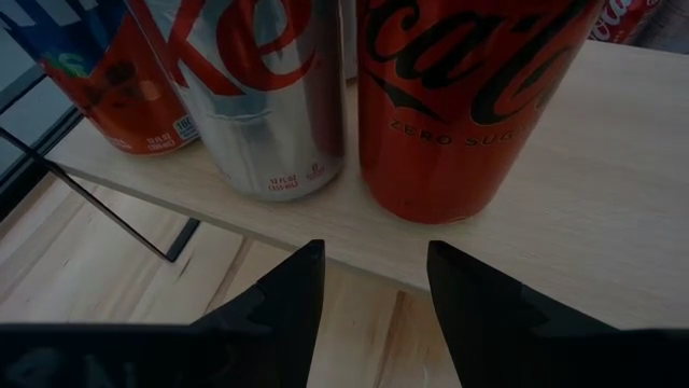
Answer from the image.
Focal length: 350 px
Prompt: Compared with the red can at column 465, row 59, which side edge of the frame is the Diet Coke can at column 248, row 52 farther from, left or right?
Response: right

Prompt: In the camera image, which one lacks the other on its left side: the red can at column 465, row 59 or the Diet Coke can at column 248, row 52?
Response: the Diet Coke can

